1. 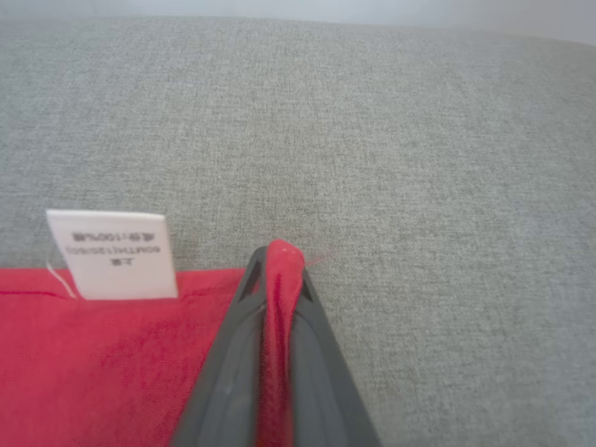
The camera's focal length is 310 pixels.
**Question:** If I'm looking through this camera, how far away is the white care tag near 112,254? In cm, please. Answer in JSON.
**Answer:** {"value_cm": 7.5}

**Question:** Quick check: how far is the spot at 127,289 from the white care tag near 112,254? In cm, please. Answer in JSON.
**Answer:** {"value_cm": 1.6}

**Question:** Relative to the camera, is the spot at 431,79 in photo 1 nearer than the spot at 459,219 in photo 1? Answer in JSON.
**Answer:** {"value": false}

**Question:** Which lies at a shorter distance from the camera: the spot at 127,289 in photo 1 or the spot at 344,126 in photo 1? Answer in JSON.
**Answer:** {"value": "spot at 127,289 in photo 1"}

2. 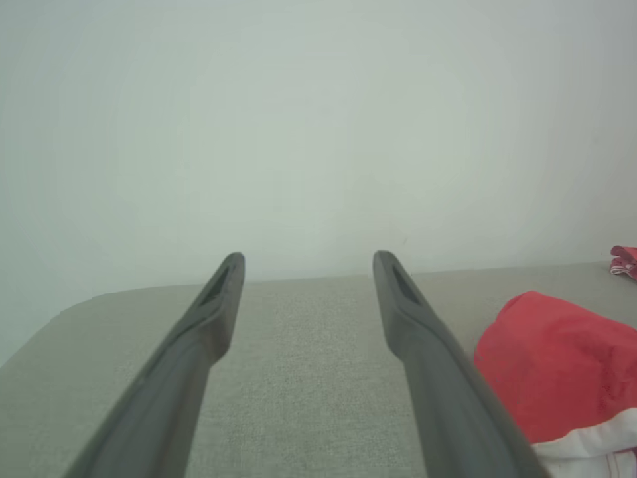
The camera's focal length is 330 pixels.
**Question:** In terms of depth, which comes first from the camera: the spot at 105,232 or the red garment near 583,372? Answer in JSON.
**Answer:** {"value": "red garment near 583,372"}

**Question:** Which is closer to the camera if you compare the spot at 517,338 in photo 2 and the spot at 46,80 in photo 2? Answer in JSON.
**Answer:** {"value": "spot at 517,338 in photo 2"}

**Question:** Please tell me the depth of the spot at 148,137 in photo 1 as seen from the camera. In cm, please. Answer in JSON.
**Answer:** {"value_cm": 12.7}

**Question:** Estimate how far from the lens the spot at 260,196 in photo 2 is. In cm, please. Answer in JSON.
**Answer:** {"value_cm": 58.8}

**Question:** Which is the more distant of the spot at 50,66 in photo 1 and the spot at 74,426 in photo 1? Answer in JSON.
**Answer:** {"value": "spot at 50,66 in photo 1"}

